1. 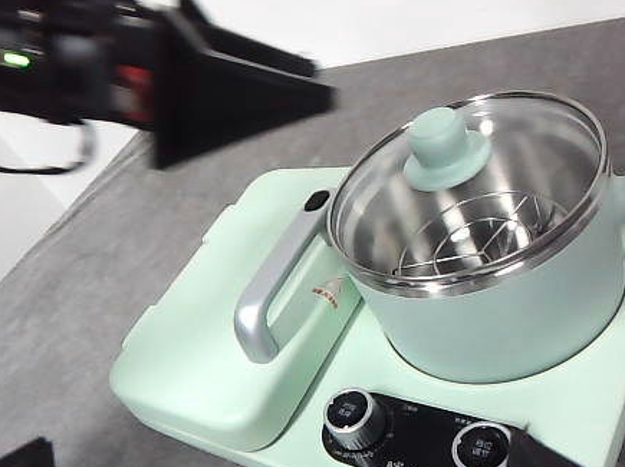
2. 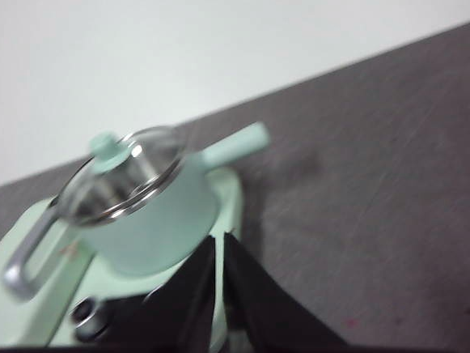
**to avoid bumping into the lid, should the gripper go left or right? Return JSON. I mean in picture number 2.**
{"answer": "right"}

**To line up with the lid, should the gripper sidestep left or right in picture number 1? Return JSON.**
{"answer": "right"}

